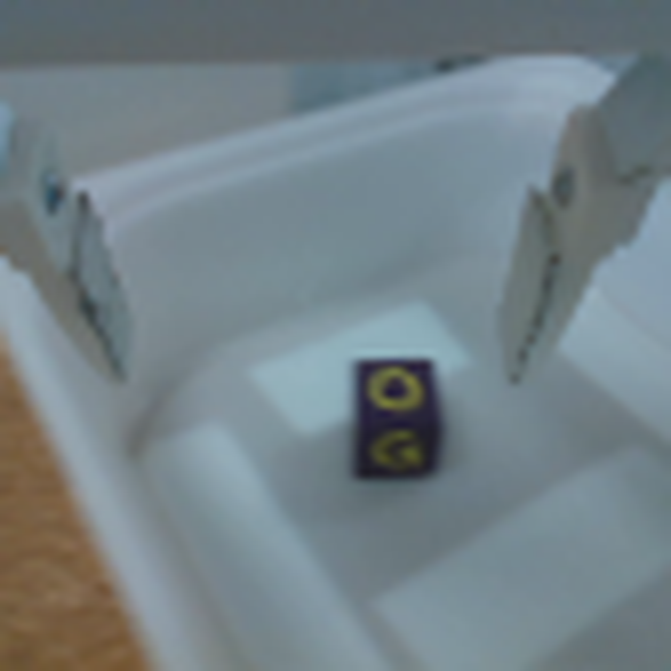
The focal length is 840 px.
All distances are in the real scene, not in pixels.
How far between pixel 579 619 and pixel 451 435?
92mm

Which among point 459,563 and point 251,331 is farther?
point 251,331

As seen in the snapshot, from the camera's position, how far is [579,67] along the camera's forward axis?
0.404 m

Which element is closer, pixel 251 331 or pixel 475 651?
pixel 475 651

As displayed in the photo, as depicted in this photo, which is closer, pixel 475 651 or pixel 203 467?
pixel 475 651

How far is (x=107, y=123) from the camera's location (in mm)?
405

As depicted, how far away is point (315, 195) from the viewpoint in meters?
0.382

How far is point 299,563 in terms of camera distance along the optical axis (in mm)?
317

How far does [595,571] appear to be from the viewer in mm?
316

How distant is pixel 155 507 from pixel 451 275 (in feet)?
0.639

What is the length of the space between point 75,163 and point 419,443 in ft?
0.696

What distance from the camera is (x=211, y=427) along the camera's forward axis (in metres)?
0.366

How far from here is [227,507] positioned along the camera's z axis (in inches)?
13.20

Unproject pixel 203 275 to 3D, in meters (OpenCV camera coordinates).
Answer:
(-0.062, -0.027, 0.372)

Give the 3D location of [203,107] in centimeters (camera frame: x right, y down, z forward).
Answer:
(-7.1, -11.6, 42.7)

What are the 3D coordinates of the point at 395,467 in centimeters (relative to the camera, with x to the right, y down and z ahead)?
(2.1, 5.3, 34.0)

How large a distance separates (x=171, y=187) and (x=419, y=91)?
0.131 metres

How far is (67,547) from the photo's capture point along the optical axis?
33.0 centimetres

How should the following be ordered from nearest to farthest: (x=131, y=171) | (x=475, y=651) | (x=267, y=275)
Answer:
(x=475, y=651)
(x=131, y=171)
(x=267, y=275)

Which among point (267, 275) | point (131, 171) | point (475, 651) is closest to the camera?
point (475, 651)

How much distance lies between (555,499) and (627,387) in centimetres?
7.6

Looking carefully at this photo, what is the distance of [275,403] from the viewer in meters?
0.376

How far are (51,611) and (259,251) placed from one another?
17.1 cm
